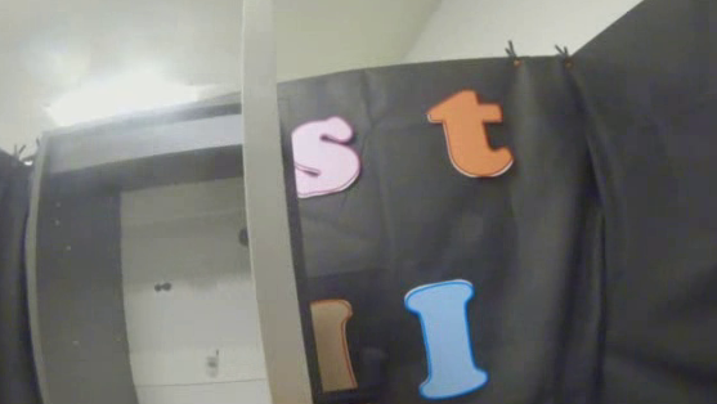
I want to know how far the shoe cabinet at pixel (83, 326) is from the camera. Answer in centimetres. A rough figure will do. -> About 53 centimetres.
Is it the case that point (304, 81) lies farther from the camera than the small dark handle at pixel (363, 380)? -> Yes.
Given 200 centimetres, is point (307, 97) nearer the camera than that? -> Yes.
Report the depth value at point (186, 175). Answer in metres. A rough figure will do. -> About 0.72 metres.
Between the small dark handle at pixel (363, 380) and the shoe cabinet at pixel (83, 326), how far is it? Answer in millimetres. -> About 620 millimetres.
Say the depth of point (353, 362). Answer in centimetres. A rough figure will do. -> About 89 centimetres.
